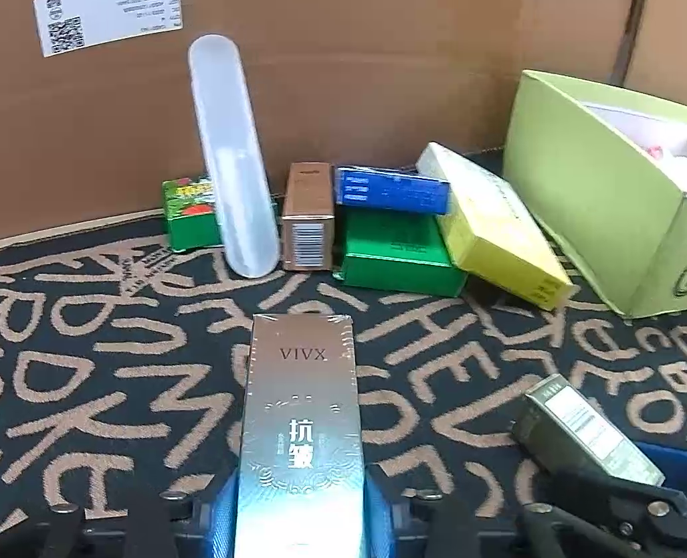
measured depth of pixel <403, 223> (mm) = 256
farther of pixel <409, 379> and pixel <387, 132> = pixel <387, 132>
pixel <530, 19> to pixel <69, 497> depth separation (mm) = 171
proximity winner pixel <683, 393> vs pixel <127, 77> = pixel <683, 393>
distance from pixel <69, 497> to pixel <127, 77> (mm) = 217
